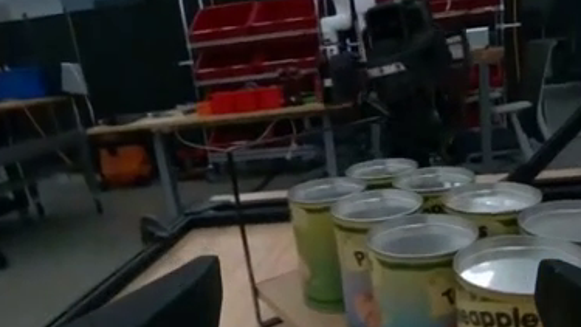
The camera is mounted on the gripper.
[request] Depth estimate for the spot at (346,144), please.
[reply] About 3.817 m.
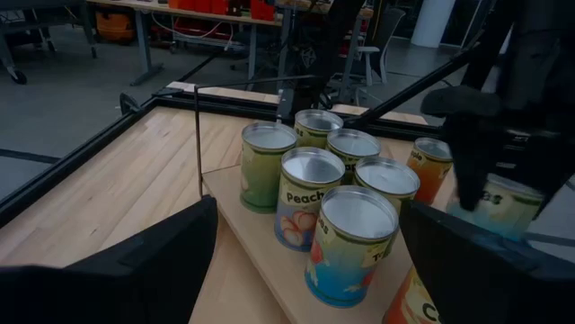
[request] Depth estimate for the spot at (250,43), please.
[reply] About 3.301 m.
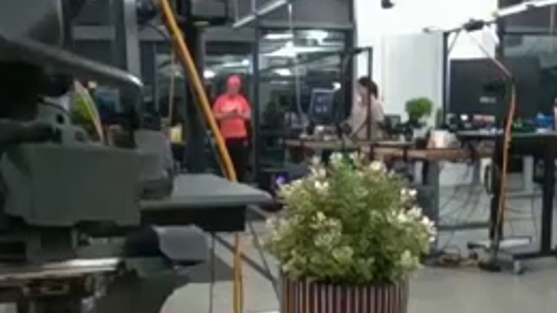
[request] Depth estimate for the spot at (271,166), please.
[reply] About 4.990 m.
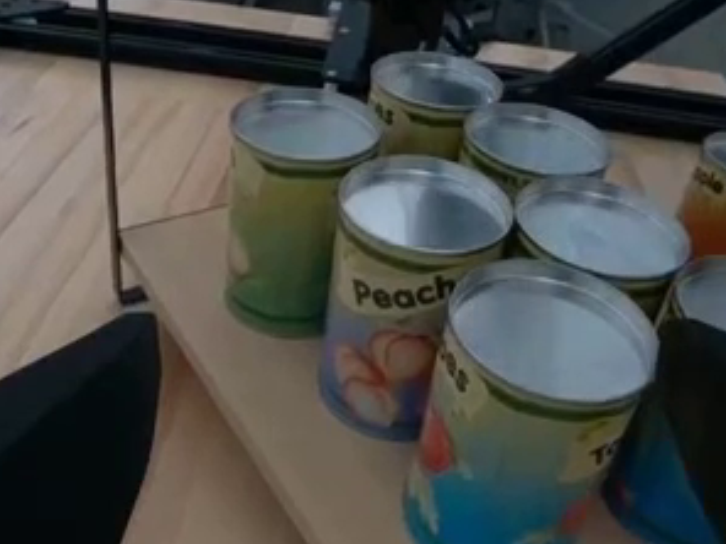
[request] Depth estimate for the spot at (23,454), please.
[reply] About 0.070 m.
